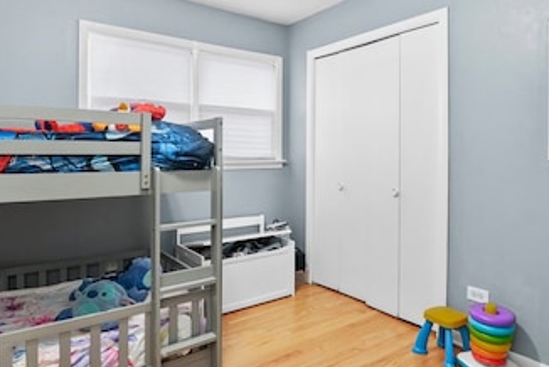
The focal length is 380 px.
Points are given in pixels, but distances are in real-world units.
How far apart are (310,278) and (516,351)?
1.68 metres

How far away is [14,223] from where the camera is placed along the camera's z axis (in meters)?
2.40

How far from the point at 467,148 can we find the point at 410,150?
40 centimetres

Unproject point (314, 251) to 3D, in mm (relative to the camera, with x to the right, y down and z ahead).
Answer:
(350, 587, 3468)

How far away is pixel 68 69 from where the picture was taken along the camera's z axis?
8.28ft

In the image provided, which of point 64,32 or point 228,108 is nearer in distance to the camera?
point 64,32

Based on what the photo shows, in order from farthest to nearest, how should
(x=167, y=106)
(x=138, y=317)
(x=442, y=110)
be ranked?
(x=167, y=106) > (x=442, y=110) > (x=138, y=317)

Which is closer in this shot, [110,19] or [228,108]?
[110,19]

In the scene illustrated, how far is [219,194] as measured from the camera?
2032mm

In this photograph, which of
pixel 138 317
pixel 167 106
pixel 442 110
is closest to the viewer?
pixel 138 317

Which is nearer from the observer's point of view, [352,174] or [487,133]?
[487,133]

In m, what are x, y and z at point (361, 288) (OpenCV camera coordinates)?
(0.68, 0.80, 3.07)

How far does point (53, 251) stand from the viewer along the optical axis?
254 centimetres

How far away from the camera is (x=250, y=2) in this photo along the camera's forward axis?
9.88 ft

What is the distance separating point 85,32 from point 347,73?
6.42ft

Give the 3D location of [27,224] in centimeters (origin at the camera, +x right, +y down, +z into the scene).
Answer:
(-156, 25, 244)

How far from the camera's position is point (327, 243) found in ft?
11.0

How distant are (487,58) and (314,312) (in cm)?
205

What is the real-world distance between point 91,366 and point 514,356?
7.12 ft

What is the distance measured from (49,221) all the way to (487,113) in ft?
9.16

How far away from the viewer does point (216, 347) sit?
2.09 m

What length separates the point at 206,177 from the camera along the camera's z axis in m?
2.03

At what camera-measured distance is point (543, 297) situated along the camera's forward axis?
207cm
